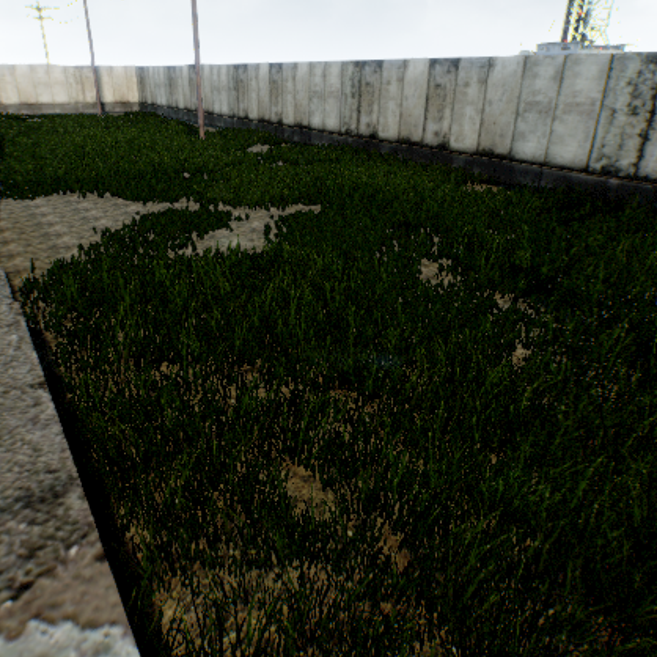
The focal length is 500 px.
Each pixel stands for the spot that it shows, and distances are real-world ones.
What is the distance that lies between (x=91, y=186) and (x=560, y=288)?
1232cm

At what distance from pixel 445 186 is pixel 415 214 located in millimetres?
2101

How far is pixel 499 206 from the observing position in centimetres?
1320

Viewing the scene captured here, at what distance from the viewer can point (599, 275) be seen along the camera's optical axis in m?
7.76

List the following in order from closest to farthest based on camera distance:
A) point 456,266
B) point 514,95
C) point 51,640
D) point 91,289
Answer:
1. point 51,640
2. point 91,289
3. point 456,266
4. point 514,95

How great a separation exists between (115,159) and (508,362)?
17.0 metres

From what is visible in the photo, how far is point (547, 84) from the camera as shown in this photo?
14.1 m

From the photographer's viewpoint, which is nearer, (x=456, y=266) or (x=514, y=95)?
(x=456, y=266)

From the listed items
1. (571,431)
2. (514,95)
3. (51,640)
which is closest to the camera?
(51,640)

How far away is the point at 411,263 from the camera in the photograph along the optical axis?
894 cm

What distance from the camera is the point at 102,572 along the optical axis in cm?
279

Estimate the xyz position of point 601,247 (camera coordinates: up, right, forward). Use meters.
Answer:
(1.50, 4.86, 9.28)

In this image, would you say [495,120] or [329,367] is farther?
[495,120]

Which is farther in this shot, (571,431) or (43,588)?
(571,431)

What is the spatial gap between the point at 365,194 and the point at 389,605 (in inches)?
425

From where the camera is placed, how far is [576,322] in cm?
683

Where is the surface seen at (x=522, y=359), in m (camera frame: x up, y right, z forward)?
(-0.34, 2.32, 6.29)

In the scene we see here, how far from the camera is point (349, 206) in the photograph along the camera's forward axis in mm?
12559

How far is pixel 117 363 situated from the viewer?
18.2ft

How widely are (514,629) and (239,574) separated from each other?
5.71 ft

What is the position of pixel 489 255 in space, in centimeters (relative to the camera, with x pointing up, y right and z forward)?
(138, 292, 936)

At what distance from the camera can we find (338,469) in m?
4.25

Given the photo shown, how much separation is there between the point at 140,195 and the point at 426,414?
11000mm
